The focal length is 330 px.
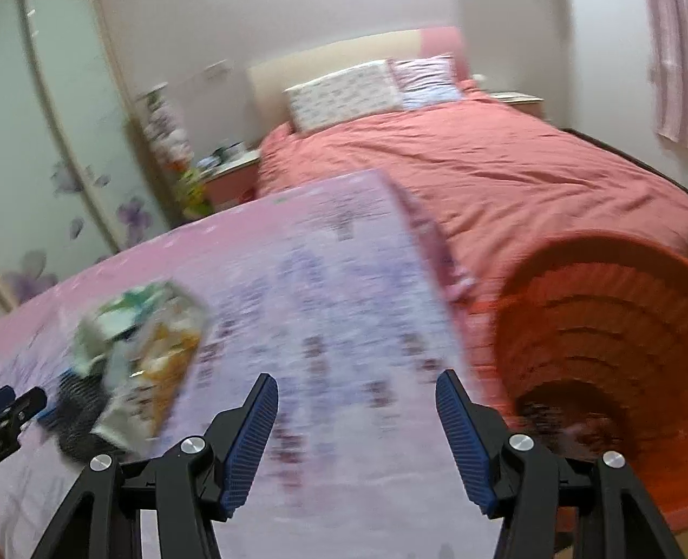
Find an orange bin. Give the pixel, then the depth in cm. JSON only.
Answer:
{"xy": [630, 366], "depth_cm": 27.5}

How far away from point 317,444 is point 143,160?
239.9 centimetres

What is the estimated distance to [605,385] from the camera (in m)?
0.315

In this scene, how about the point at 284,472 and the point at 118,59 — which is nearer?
the point at 284,472

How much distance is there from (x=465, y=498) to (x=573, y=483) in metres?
0.089

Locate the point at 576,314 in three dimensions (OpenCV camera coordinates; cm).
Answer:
(25.1, 3.6, 29.9)

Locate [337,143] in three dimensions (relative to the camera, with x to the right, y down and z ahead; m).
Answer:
(-0.037, -0.672, 1.563)

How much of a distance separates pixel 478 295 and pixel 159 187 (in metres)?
2.293

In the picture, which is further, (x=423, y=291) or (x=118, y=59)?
(x=118, y=59)

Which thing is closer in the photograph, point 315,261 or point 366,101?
point 315,261

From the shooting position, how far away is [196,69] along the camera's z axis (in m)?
1.750

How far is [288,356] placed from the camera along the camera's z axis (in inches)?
9.01

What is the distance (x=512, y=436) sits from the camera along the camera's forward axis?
71mm

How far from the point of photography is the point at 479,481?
6.7 centimetres

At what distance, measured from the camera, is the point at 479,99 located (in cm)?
175.0

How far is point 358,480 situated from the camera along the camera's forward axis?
14.8 cm

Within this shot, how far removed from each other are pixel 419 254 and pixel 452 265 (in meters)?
0.295

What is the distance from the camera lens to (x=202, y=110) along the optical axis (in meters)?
1.922

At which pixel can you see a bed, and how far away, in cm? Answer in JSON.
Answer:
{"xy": [495, 171], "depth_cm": 97.1}
